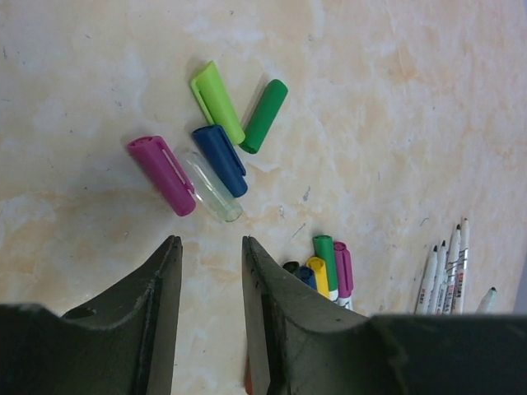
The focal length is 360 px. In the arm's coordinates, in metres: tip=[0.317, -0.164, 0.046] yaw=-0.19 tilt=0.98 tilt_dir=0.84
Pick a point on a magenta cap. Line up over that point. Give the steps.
Magenta cap: at (150, 151)
Spot straight below the gripper: (171, 233)
Gap right in the image ≈ -0.017 m
Gap up in the image ≈ 0.039 m
Image right, in the arm's axes = (cos(yaw), sin(yaw)) = (cos(-0.19), sin(-0.19)) = (0.982, -0.189)
Image up, in the arm's axes = (-sin(yaw), cos(yaw)) = (0.189, 0.982)
Move = gap right × image right + gap up × image up = -0.017 × (0.982, -0.189) + 0.039 × (0.189, 0.982) = (-0.009, 0.042) m
New position = tip + move = (0.317, -0.164) + (-0.009, 0.042) = (0.308, -0.122) m
Distance to move = √((-0.009)² + 0.042²) = 0.043 m
Already lined up (within 0.02 m)? 0.043 ≥ 0.02, so no
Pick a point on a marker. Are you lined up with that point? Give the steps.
Marker: at (429, 275)
Spot straight below the gripper: (171, 233)
Gap right in the image ≈ 0.296 m
Gap up in the image ≈ -0.072 m
Image right, in the arm's axes = (cos(yaw), sin(yaw)) = (cos(-0.19), sin(-0.19)) = (0.982, -0.189)
Image up, in the arm's axes = (-sin(yaw), cos(yaw)) = (0.189, 0.982)
Move = gap right × image right + gap up × image up = 0.296 × (0.982, -0.189) + (-0.072) × (0.189, 0.982) = (0.277, -0.127) m
New position = tip + move = (0.317, -0.164) + (0.277, -0.127) = (0.594, -0.291) m
Distance to move = √(0.277² + (-0.127)²) = 0.305 m
Lined up (within 0.02 m)? 0.305 ≥ 0.02, so no
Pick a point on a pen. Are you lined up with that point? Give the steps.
Pen: at (453, 255)
Spot straight below the gripper: (171, 233)
Gap right in the image ≈ 0.355 m
Gap up in the image ≈ -0.061 m
Image right, in the arm's axes = (cos(yaw), sin(yaw)) = (cos(-0.19), sin(-0.19)) = (0.982, -0.189)
Image up, in the arm's axes = (-sin(yaw), cos(yaw)) = (0.189, 0.982)
Move = gap right × image right + gap up × image up = 0.355 × (0.982, -0.189) + (-0.061) × (0.189, 0.982) = (0.337, -0.127) m
New position = tip + move = (0.317, -0.164) + (0.337, -0.127) = (0.654, -0.291) m
Distance to move = √(0.337² + (-0.127)²) = 0.360 m
Lined up (within 0.02 m)? 0.360 ≥ 0.02, so no
